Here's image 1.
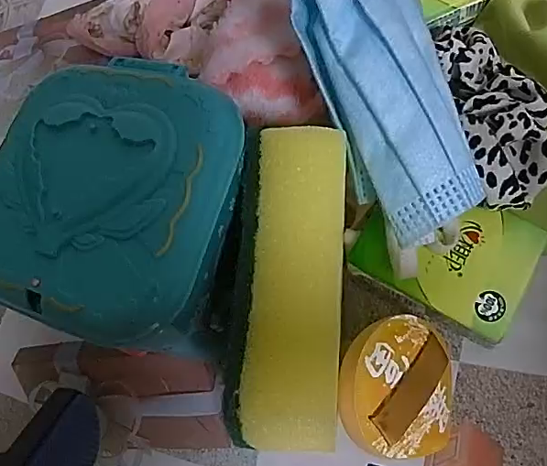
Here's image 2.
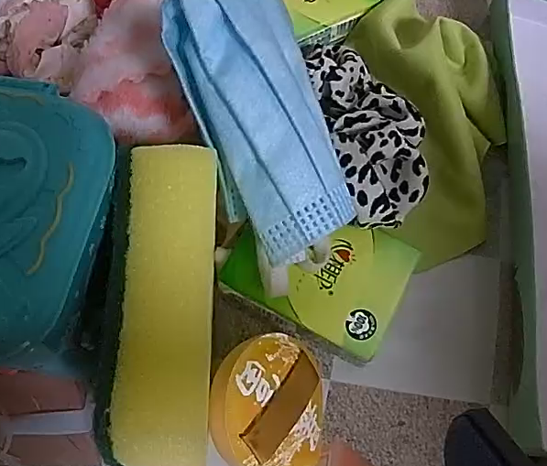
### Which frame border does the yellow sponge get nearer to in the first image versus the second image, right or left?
Right.

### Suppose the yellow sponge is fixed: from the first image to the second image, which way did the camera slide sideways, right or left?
Right.

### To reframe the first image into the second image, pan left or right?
Right.

